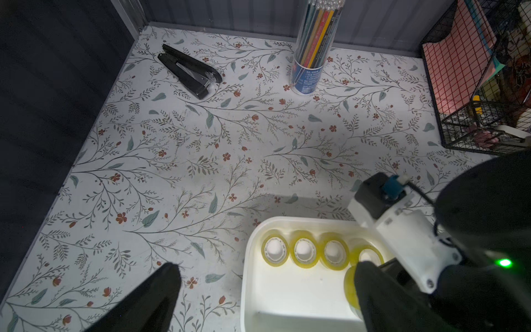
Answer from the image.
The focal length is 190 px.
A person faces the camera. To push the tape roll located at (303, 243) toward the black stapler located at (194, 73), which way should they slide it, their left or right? right
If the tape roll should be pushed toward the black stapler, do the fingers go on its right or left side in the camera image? right
